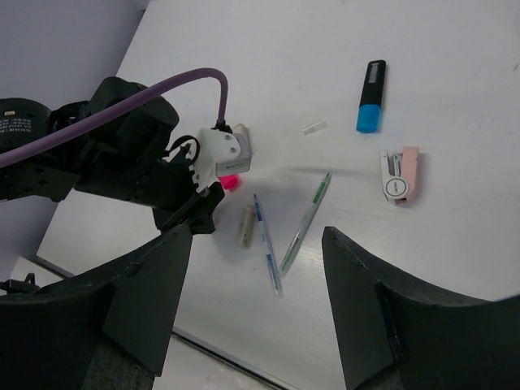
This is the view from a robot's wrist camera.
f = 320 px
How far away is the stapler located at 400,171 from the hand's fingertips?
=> Something like 0.257 metres.
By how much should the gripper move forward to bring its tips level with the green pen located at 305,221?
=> Something like 0.151 metres.
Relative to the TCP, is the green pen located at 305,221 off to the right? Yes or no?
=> Yes.
